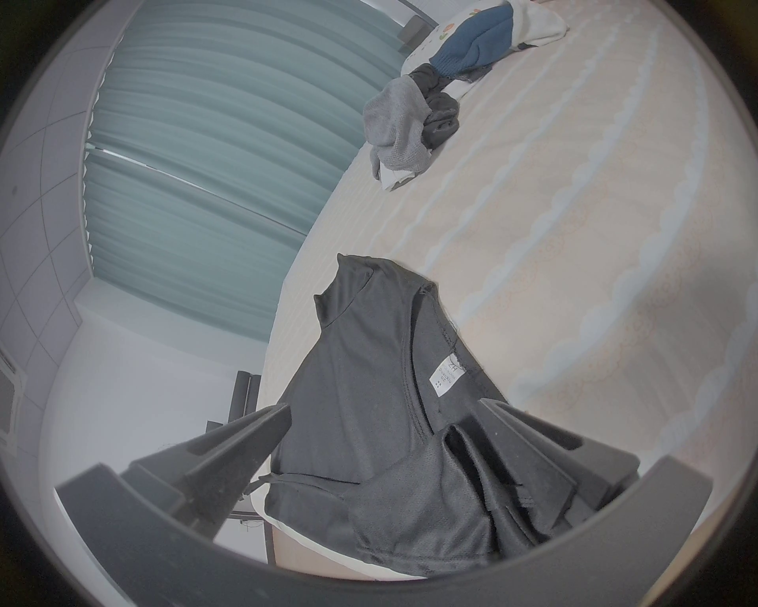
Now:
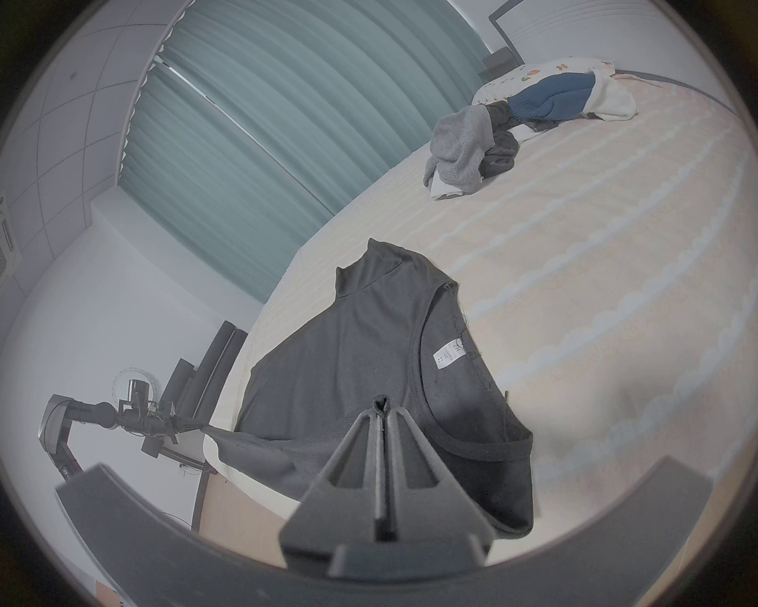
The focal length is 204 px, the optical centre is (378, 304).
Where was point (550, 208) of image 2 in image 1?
[515, 157]
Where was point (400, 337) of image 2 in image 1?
[391, 363]
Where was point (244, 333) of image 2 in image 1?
[259, 379]
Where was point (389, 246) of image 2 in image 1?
[355, 259]
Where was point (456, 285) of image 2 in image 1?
[434, 285]
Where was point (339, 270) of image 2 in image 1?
[317, 298]
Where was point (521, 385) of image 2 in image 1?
[541, 401]
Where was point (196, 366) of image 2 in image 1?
[224, 424]
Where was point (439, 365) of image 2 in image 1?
[439, 392]
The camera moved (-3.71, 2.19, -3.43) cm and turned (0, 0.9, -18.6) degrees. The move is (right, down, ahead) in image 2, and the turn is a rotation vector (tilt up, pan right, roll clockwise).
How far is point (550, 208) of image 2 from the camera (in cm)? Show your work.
Same point in image 1: (515, 157)
Lens distortion: too large to triangulate
Depth by eye ~ 19.2 cm
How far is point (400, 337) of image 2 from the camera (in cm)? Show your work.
Same point in image 1: (391, 363)
Lens distortion: small
Corrected for the turn = (391, 363) rotated by (0, -0.9, 18.6) degrees = (368, 364)
Parallax in x = 368 - 400 = -32 px
Pixels from centre = 368 - 378 = -10 px
Depth = (focal length * move right - pixels from centre * move ahead) / parallax = (204 * (-3.71) - (-10) * (-3.43)) / (-32) = (-756.84 - 34.3) / (-32) = -791.14 / (-32) = 24.7 cm
